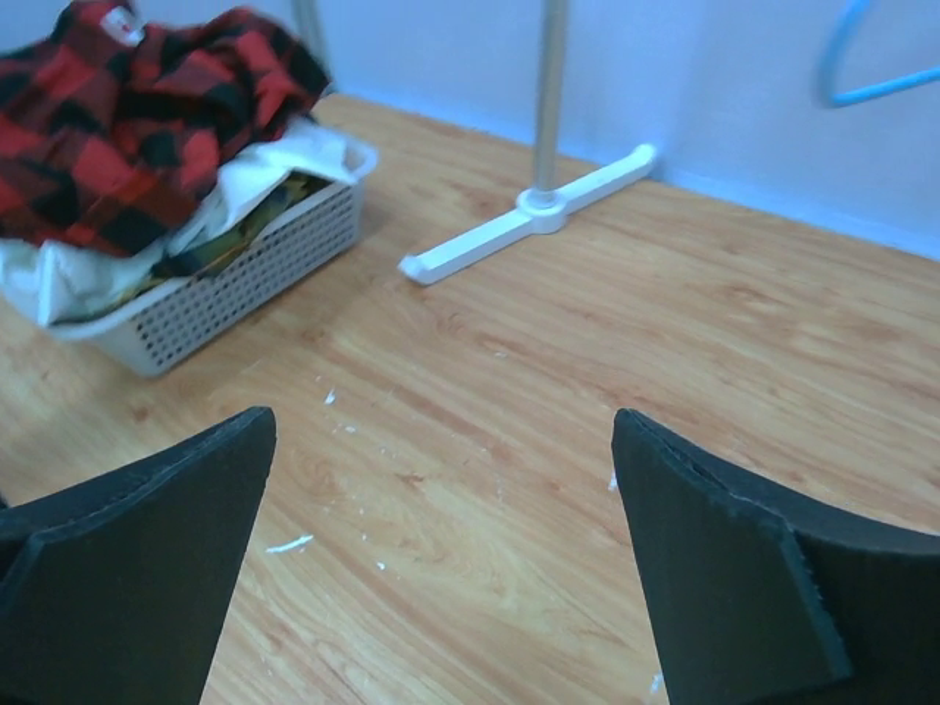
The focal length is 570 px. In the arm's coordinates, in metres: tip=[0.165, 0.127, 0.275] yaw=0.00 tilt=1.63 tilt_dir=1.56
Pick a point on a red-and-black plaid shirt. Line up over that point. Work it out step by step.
Red-and-black plaid shirt: at (119, 128)
Where the gripper would land: (481, 691)
Error right in the image ≈ -0.266 m
Error up in the image ≈ 0.342 m
Image right, in the arm's axes = (cos(yaw), sin(yaw)) = (cos(0.00), sin(0.00)) = (1.000, 0.000)
Image up, in the arm's axes = (-sin(yaw), cos(yaw)) = (0.000, 1.000)
Move = error right × image right + error up × image up = -0.266 × (1.000, 0.000) + 0.342 × (0.000, 1.000) = (-0.266, 0.342) m
Target = tip + move = (0.165, 0.127) + (-0.266, 0.342) = (-0.101, 0.469) m
Distance to move = √((-0.266)² + 0.342²) = 0.433 m
Lined up before the move (within 0.02 m)? 0.433 ≥ 0.02, so no
